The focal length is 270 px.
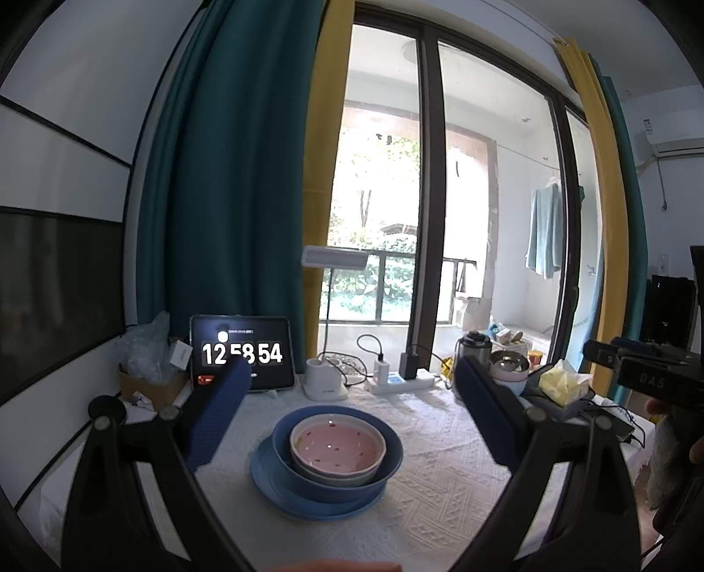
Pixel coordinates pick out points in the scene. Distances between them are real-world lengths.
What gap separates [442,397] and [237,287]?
23.06 inches

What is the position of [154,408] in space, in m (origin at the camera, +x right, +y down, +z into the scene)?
(-0.383, 0.245, 0.383)

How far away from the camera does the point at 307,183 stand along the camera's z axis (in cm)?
59.8

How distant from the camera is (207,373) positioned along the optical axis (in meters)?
0.511

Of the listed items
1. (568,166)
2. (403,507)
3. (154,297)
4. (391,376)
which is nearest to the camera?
(403,507)

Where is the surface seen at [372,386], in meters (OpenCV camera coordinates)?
(0.054, 0.255, 0.636)

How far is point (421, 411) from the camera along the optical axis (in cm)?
55.5

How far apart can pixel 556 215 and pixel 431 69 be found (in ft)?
4.738

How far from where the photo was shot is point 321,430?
0.340 metres

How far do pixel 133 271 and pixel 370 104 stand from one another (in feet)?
3.161

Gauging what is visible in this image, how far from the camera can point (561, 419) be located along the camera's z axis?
41.4 cm

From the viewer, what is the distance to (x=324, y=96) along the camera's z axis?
1.871ft

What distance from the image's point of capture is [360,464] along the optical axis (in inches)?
12.04

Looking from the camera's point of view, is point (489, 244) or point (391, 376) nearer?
point (391, 376)

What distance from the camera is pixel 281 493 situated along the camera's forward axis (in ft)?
0.871

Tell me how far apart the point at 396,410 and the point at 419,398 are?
0.090 metres

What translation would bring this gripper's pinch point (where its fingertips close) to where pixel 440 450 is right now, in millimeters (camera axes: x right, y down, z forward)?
(165, 271, 274)

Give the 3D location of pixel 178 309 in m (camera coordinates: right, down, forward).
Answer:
(-0.439, 0.065, 0.587)

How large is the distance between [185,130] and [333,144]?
389mm

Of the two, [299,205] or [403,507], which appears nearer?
[403,507]

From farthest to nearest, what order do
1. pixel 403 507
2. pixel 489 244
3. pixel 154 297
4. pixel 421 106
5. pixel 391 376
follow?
pixel 489 244 > pixel 421 106 > pixel 391 376 > pixel 154 297 > pixel 403 507

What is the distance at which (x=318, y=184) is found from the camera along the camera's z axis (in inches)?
23.97

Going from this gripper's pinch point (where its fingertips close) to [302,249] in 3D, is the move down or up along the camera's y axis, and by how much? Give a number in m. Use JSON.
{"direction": "up", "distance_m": 0.109}

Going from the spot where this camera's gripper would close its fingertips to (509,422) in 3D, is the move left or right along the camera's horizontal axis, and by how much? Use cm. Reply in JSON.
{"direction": "right", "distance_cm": 4.8}

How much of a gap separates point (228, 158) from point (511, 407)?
2.260 ft

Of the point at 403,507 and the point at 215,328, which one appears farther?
the point at 215,328

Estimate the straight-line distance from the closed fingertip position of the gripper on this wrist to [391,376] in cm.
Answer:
60.3
